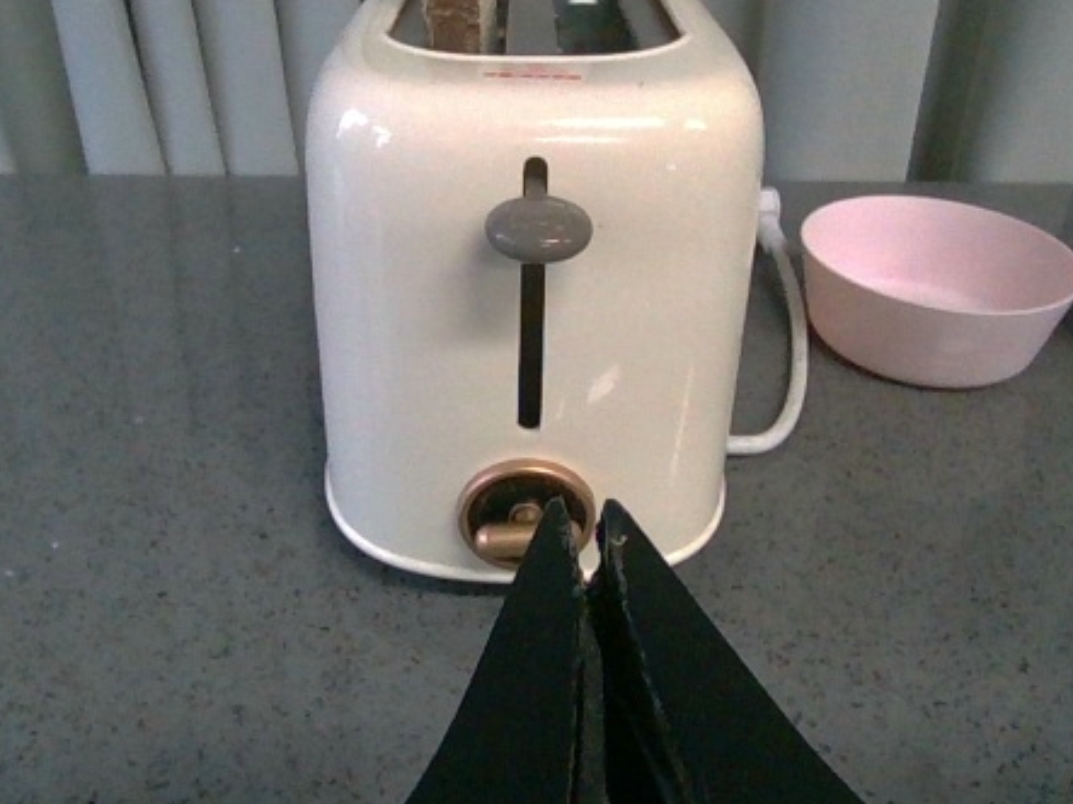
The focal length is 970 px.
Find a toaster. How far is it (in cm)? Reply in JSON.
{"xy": [534, 211], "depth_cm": 21.4}
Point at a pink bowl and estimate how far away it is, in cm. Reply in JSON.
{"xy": [970, 291], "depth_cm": 46.1}
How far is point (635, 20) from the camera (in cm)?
31.9
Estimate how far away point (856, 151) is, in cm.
61.6
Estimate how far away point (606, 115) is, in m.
0.23
